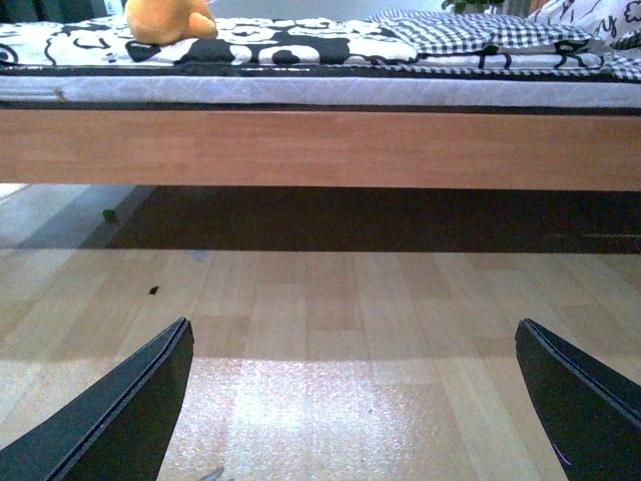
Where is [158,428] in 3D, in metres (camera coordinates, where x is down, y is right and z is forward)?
(0.037, -0.033, 0.080)

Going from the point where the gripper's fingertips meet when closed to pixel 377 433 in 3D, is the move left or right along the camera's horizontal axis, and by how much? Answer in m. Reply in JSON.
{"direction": "right", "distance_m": 0.087}

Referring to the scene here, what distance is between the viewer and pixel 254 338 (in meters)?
0.863

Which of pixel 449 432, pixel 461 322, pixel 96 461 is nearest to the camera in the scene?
pixel 96 461

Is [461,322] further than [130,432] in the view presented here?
Yes

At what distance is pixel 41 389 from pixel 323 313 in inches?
22.48

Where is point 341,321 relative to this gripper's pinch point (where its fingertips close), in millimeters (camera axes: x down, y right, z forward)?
(153, 39, 813)

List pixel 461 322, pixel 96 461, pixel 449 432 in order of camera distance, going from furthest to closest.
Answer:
1. pixel 461 322
2. pixel 449 432
3. pixel 96 461

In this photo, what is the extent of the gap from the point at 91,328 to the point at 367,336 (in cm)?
60.7

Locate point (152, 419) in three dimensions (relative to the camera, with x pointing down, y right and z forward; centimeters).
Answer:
(3.5, -3.3, 7.8)

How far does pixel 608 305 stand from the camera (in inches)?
37.73

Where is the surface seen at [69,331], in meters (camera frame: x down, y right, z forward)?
(0.190, -0.549, 0.865)

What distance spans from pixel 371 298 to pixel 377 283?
0.062 metres

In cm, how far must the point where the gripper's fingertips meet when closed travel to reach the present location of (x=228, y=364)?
75.5

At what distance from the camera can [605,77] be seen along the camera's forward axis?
2.719 feet

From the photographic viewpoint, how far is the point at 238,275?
1047 millimetres

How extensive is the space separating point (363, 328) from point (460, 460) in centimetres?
33.9

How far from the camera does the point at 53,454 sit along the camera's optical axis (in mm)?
61

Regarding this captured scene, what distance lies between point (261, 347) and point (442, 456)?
40.0cm

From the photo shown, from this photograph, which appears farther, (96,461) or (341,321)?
(341,321)

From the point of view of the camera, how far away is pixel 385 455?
2.059 ft

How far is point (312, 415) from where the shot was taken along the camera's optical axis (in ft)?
2.285

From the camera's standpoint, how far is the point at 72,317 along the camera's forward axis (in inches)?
35.48

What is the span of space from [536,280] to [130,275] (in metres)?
1.062

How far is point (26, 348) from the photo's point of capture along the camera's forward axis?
2.693 feet

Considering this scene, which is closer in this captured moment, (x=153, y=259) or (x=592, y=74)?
(x=592, y=74)

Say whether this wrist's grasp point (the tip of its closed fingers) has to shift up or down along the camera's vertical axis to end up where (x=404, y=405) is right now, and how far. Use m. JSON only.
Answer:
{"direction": "down", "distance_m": 0.268}
